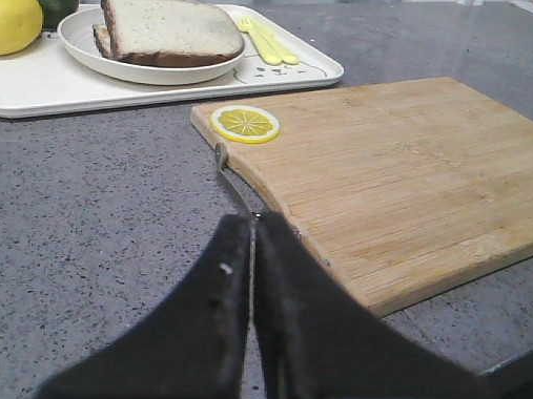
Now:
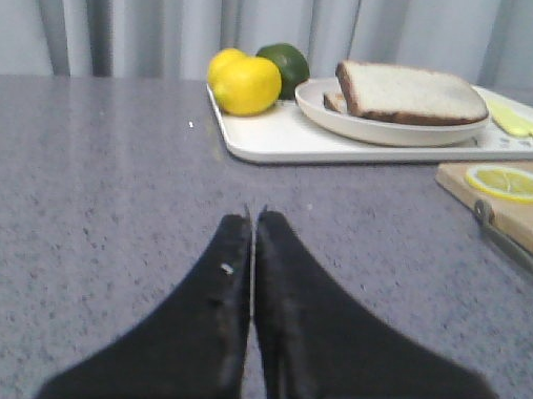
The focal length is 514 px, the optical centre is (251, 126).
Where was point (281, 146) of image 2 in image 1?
[39, 94]
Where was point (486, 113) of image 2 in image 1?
[241, 47]
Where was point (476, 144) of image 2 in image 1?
[235, 75]
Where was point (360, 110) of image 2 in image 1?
[120, 53]
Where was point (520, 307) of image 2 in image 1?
hidden
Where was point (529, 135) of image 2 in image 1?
[282, 63]
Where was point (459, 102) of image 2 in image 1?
[218, 37]
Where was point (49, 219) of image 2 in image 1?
out of view
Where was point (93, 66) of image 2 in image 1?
out of view
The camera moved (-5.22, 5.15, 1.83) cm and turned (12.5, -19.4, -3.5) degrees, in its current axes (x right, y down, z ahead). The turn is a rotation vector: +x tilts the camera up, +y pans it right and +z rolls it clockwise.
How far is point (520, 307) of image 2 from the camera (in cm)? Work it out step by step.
Match in image 1: hidden, so can't triangulate
Depth by eye ~ 26.9 cm
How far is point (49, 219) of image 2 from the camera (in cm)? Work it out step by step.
Match in image 1: out of view, so can't triangulate
Depth by eye ~ 32.7 cm
